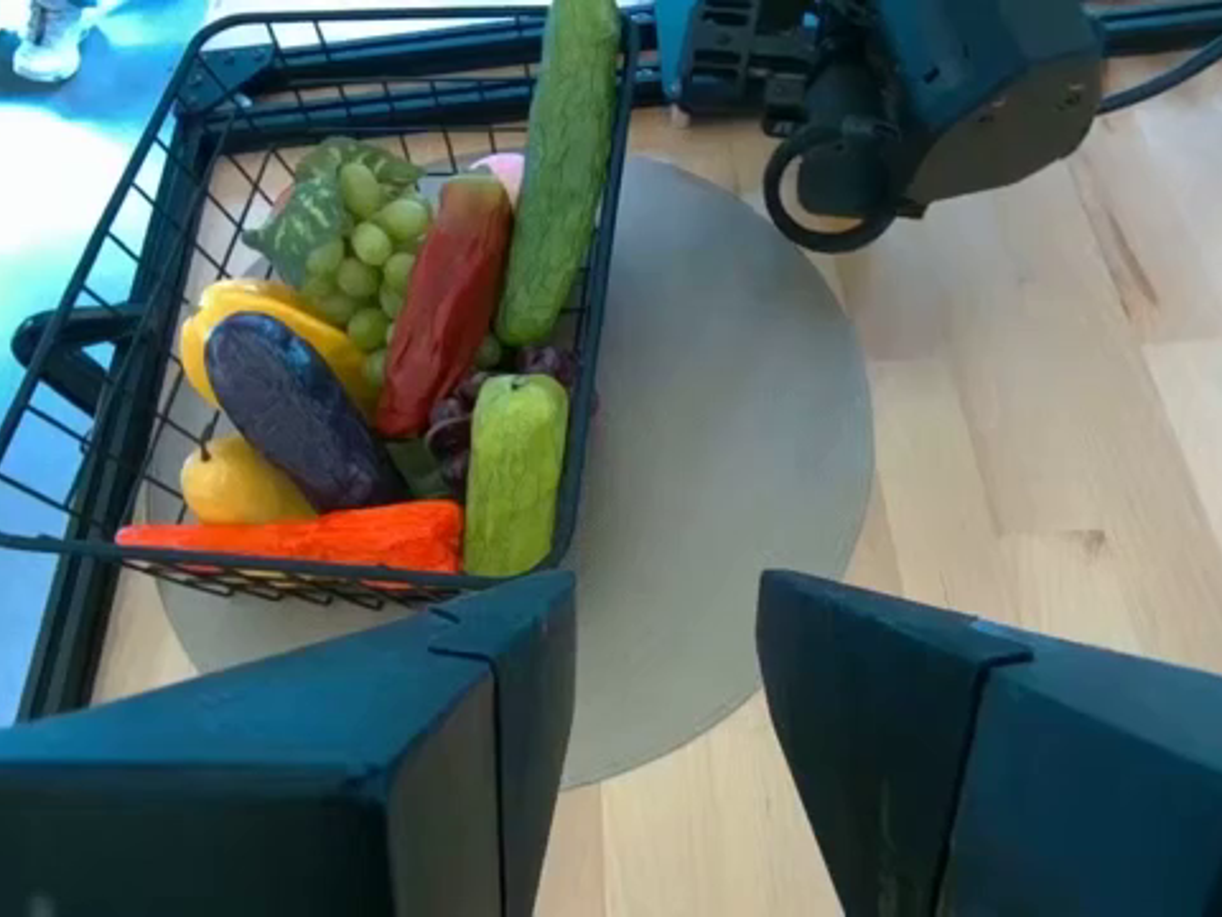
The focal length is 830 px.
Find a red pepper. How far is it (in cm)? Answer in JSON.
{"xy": [456, 276], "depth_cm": 36.1}
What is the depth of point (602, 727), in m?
0.362
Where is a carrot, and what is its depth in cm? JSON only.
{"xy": [400, 536], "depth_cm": 32.5}
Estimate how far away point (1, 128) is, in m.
1.901
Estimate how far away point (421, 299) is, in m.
0.357
